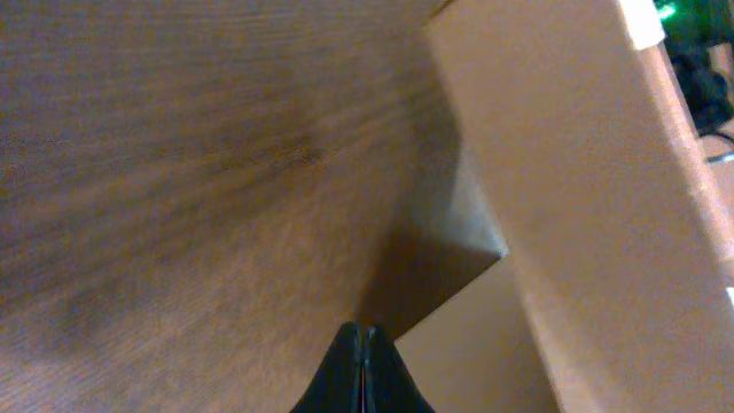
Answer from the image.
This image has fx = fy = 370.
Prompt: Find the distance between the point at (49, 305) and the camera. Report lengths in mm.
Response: Close to 87 millimeters.

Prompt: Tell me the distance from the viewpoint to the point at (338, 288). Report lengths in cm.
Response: About 15.9 centimeters.

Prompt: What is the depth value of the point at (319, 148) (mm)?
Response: Looks like 147 millimeters.

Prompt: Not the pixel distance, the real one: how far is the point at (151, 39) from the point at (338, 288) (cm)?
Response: Somewhere around 10.9 centimeters.

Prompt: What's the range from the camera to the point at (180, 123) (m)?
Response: About 0.107 meters.

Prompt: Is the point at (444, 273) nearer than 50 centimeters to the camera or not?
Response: yes

